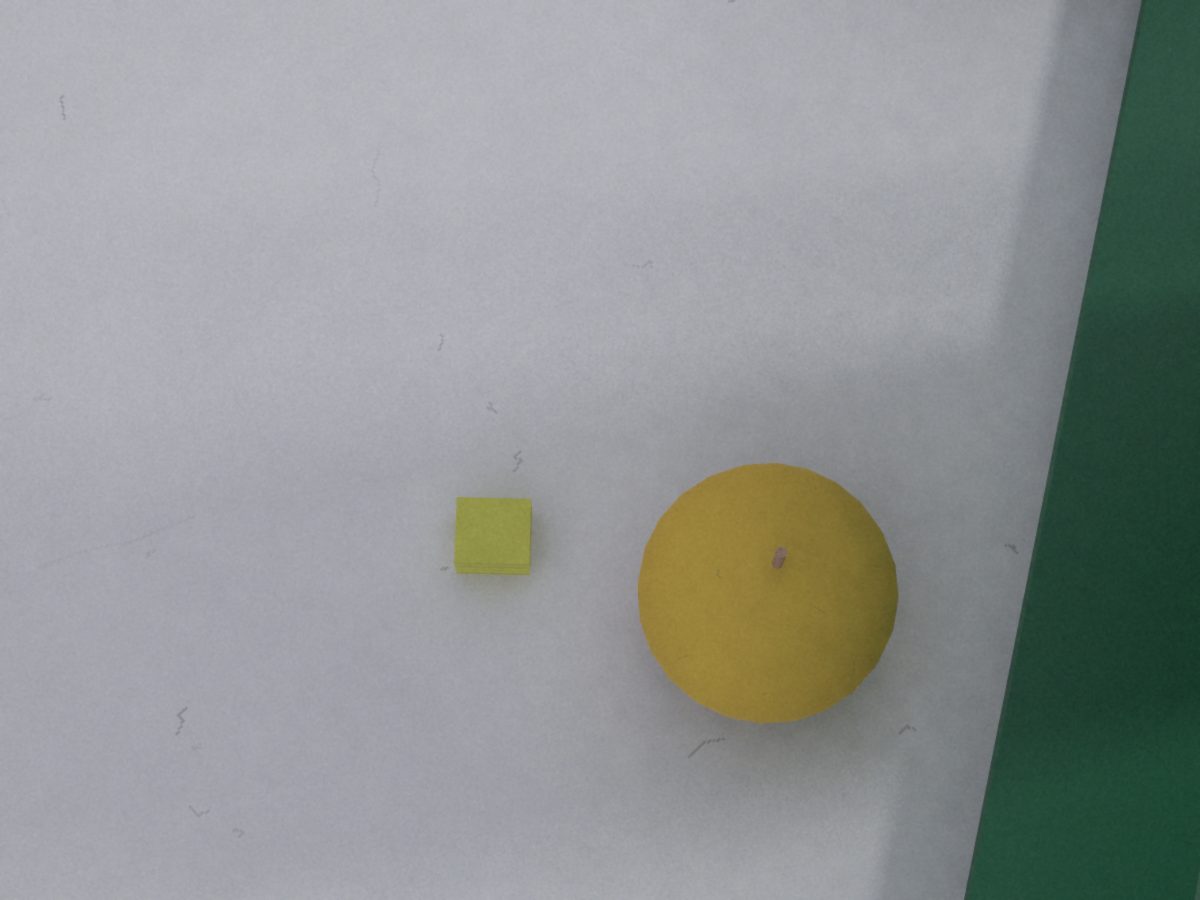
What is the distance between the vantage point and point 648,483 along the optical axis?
1.891ft

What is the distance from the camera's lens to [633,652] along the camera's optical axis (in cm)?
56.4

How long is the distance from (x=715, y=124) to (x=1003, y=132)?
0.252ft

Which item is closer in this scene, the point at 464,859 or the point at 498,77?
the point at 464,859

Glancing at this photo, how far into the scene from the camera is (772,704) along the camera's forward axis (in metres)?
0.521

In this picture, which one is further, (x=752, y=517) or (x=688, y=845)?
(x=688, y=845)

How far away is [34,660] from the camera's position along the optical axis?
561 millimetres

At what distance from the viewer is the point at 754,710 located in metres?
0.524

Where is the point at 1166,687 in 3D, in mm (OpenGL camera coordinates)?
(138, -58, -554)

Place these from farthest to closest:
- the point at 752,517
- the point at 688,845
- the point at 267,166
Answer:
1. the point at 267,166
2. the point at 688,845
3. the point at 752,517

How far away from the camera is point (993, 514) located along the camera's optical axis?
0.575 metres

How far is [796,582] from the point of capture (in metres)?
0.511

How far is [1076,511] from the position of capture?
0.567 metres

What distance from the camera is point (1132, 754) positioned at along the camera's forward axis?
0.549 metres

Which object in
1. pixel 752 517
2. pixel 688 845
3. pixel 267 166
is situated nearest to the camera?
pixel 752 517

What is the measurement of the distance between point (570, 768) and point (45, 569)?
141 millimetres

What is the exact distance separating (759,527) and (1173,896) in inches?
5.35

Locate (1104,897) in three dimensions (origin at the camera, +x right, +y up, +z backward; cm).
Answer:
(12.0, -10.6, -53.9)

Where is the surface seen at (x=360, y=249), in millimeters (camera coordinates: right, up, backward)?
(-63, 52, -594)

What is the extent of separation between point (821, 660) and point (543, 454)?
10.2cm

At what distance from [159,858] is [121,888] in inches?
0.44
